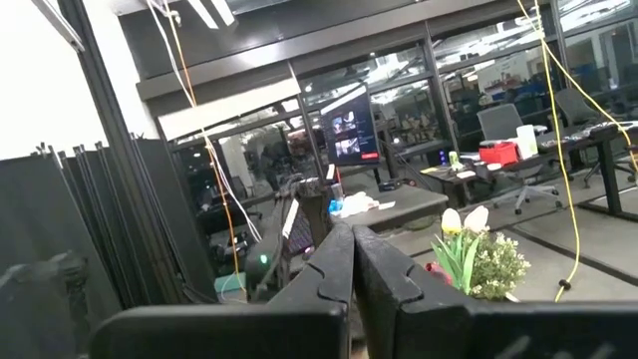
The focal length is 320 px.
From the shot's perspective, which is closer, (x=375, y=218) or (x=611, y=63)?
(x=375, y=218)

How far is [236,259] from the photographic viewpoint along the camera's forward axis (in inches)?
147.26

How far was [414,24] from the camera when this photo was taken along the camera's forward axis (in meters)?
3.511

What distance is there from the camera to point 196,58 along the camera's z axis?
3.449 metres

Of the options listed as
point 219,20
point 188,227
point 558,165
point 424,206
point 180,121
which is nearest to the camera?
point 424,206

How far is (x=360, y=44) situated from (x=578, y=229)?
2.723m

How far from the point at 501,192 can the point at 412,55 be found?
197.6 centimetres

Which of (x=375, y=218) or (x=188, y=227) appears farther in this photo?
(x=188, y=227)

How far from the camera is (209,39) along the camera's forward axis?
3.434 metres

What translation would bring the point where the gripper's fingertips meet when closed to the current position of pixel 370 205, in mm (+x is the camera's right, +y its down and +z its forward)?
(188, 97, 1316)

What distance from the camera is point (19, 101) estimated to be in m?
2.168

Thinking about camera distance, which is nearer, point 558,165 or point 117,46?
point 117,46

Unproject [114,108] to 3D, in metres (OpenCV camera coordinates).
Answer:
(-0.447, -0.151, 0.675)

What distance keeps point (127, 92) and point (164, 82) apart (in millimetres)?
383

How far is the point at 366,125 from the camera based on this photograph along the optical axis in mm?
1307

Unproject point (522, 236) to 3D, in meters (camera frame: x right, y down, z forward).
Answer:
(1.796, 0.519, 2.910)

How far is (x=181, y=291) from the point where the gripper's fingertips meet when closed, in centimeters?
74.1

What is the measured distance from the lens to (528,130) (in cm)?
235.6

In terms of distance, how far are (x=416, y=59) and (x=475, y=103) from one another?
86.1 cm

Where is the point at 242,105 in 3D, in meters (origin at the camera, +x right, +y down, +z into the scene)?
(-0.915, -0.827, 3.567)

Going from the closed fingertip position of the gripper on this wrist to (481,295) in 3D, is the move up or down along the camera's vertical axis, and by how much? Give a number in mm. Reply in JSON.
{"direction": "down", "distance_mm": 213}

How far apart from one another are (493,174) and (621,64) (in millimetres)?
3519

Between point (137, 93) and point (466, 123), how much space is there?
3.647m

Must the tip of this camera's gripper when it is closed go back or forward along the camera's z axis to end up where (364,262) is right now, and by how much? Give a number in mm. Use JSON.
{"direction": "back", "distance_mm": 26}

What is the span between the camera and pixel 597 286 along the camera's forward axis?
200.2 cm

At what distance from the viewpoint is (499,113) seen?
11.300 ft

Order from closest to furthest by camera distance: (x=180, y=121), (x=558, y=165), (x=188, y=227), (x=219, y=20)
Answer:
(x=219, y=20) → (x=188, y=227) → (x=180, y=121) → (x=558, y=165)
